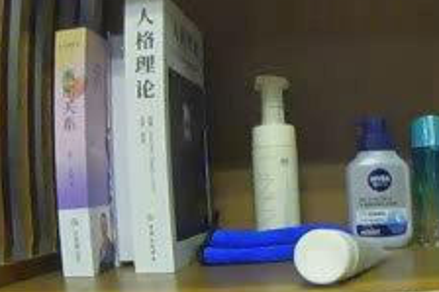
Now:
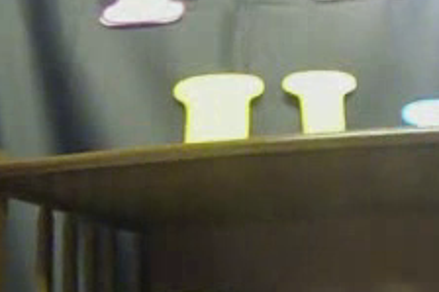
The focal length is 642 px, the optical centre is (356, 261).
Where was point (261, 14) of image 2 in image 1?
out of view
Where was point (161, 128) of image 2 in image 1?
out of view
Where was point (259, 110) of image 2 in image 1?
out of view
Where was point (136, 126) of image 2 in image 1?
out of view
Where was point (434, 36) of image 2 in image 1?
out of view
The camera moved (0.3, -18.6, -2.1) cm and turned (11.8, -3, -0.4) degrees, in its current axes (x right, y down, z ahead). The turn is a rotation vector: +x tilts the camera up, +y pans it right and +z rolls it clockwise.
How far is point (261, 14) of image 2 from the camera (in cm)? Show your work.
In image 1: out of view, so can't triangulate
Depth by eye ≈ 126.8 cm
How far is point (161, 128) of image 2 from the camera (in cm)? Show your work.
In image 1: out of view, so can't triangulate
Depth by eye ≈ 116.4 cm
